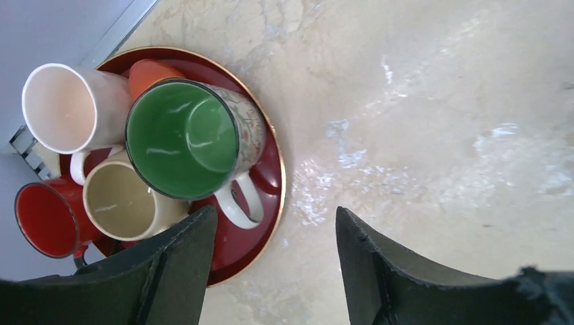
Q1. Between the cream ceramic mug near (132, 212) and the image centre, which has the larger pixel x-coordinate, the object or the centre?
A1. the centre

Q2. Which direction, right or left, would you tug the orange mug near (150, 71) to get it nearer the middle of the image?
A2. right

Q3. To keep the white cup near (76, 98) in the shot while discarding one half, right or left, which half goes?
A3. right

Q4. Someone directly behind the camera, looking where it looks, wants to face the white cup. Should they turn left or right?
A4. left

Q5. If the robot must leave behind whichever item appears nearer the top of the photo, which of the cream ceramic mug near (132, 212) or the white cup does it take?
A5. the cream ceramic mug

